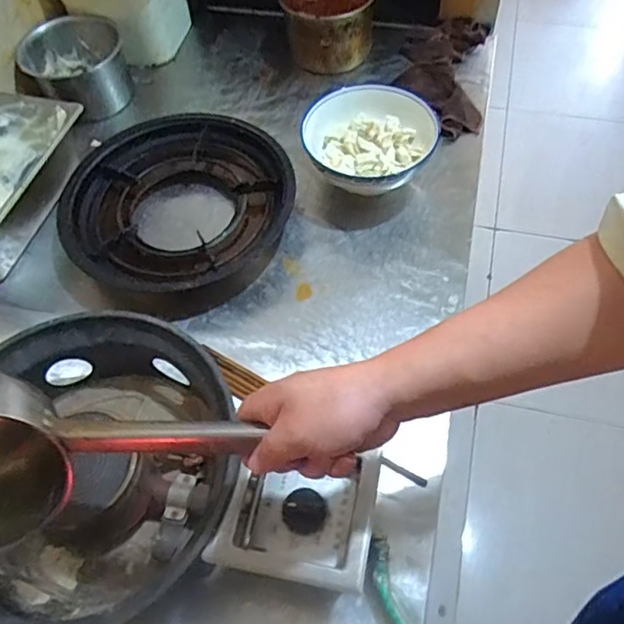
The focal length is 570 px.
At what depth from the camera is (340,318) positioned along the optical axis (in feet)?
2.497

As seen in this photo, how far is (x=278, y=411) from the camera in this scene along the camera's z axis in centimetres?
41.1

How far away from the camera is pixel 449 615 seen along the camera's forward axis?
1.225m

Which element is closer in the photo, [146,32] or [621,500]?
[146,32]

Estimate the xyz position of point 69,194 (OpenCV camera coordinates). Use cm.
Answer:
(-34.7, -16.9, 83.1)

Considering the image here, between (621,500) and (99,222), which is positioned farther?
(621,500)

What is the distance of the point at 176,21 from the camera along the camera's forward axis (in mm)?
1054

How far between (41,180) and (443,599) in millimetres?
1126

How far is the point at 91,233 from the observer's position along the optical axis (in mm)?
804

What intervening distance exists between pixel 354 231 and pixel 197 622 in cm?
53.6

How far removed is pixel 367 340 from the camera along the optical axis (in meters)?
0.742

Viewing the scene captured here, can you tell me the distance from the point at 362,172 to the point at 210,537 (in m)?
0.527

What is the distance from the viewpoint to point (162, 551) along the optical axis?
0.614 meters

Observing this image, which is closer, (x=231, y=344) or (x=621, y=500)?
(x=231, y=344)

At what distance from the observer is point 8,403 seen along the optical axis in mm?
462

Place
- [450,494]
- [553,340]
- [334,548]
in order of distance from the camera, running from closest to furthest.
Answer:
[553,340] → [334,548] → [450,494]

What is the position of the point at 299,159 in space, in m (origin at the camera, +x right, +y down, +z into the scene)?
(-0.019, -0.243, 0.900)

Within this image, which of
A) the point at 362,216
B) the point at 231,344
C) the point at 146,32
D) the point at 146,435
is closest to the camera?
the point at 146,435

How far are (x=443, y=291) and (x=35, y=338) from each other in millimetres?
507

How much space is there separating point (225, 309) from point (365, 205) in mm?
267

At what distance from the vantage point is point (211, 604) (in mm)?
595

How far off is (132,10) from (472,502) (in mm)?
1211

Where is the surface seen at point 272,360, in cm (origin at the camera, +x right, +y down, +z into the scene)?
(-5.0, 6.2, 74.2)
